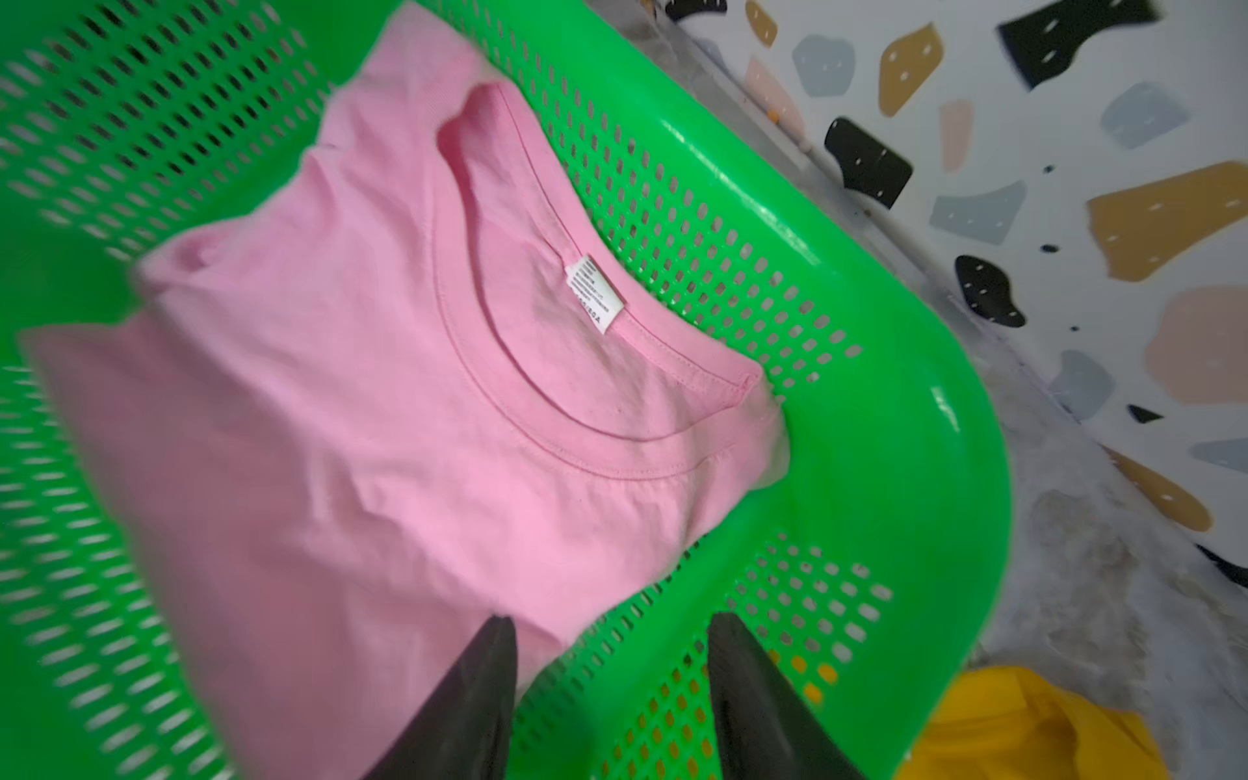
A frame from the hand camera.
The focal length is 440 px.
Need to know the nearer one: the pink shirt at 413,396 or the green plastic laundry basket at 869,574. The green plastic laundry basket
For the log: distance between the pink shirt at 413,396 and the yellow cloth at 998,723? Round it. Approx. 30 centimeters
